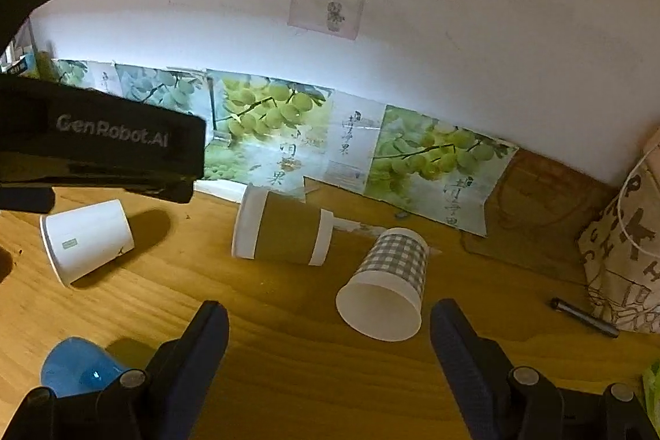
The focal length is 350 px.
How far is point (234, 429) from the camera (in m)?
0.23
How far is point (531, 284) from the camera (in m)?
0.35
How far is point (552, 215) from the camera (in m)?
0.41
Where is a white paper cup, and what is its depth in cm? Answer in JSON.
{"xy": [87, 241], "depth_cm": 25.8}
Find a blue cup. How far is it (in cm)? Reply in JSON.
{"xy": [78, 368], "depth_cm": 18.2}
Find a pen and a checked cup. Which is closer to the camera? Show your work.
Pen: at (585, 317), depth: about 32.0 cm
Checked cup: at (387, 287), depth: about 25.7 cm
Depths: 25.7 < 32.0
Answer: checked cup
